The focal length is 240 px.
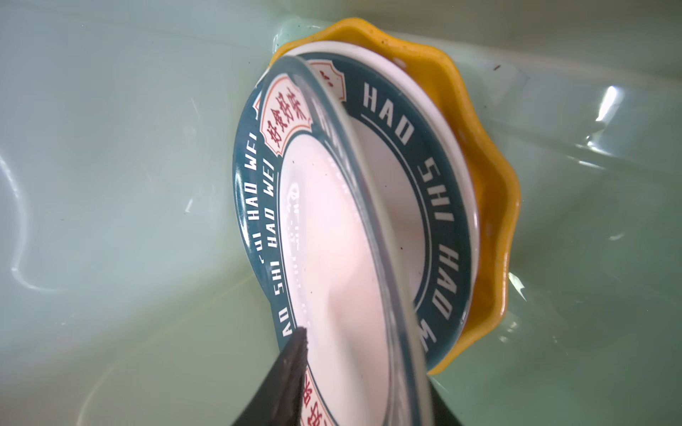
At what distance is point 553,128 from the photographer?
9.6 cm

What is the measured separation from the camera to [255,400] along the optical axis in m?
0.063

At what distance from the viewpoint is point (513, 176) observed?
87mm

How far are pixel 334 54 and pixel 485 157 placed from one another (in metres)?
0.074

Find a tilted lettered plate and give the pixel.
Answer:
[324,228]

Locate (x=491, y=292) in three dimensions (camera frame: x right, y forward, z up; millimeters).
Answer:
(60, 97, -34)

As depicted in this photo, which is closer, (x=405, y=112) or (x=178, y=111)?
(x=405, y=112)

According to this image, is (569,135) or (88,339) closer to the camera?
(569,135)

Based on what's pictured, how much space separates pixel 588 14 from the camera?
0.083m

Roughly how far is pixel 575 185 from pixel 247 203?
19.3 centimetres

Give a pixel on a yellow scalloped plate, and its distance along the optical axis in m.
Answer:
[490,192], 0.091 m

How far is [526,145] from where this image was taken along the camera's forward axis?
103 mm

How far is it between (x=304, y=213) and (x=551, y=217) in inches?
4.68

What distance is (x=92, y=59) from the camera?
117mm

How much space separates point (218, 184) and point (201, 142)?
36 mm

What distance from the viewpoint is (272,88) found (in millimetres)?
129

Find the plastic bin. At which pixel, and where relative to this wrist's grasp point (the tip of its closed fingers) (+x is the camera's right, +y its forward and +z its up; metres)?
(110, 166), offset (-0.138, 0.048, 0.071)

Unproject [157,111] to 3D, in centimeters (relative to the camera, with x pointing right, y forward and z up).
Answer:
(-11.5, 14.6, 5.3)

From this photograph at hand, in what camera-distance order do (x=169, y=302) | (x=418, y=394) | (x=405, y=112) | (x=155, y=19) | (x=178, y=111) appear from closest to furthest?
1. (x=418, y=394)
2. (x=405, y=112)
3. (x=155, y=19)
4. (x=178, y=111)
5. (x=169, y=302)

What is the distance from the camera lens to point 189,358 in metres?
0.164
